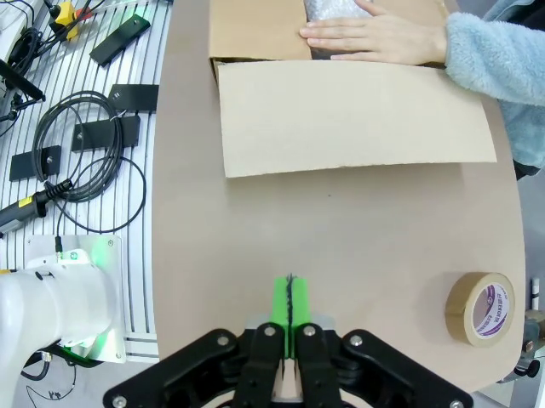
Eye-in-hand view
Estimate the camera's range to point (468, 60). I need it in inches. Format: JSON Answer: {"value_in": 11.0}
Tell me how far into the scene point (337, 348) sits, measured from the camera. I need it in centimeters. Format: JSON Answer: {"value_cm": 9.9}
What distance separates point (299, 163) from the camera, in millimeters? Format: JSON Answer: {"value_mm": 294}
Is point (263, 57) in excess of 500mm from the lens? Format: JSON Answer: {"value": false}
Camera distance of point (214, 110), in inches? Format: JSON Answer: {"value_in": 15.7}
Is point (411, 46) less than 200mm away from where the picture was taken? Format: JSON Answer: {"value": false}
